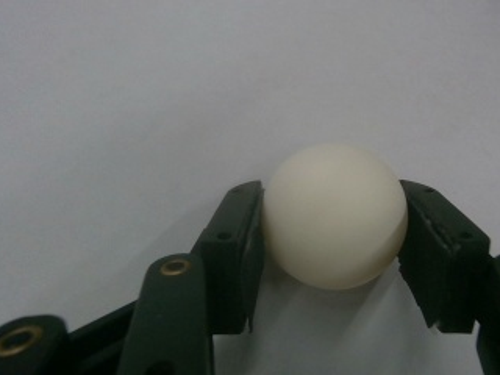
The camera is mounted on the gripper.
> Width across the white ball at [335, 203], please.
3.6 centimetres
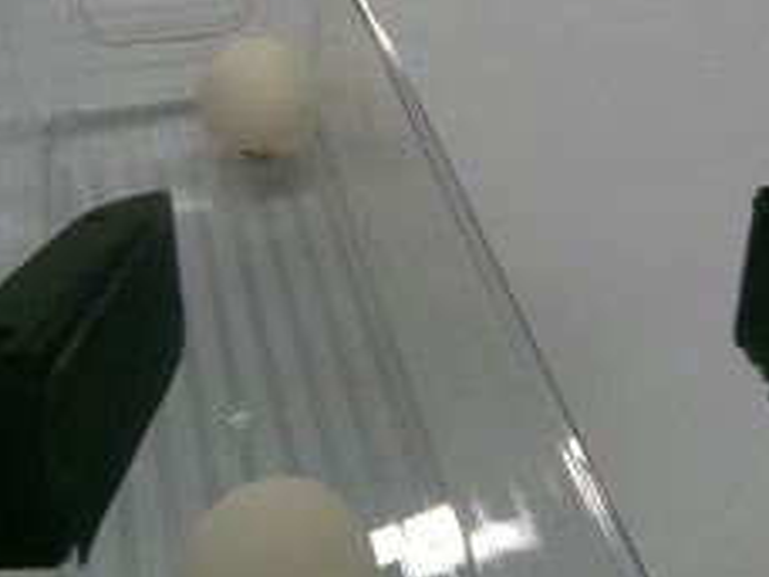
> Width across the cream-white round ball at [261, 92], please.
3.8 centimetres
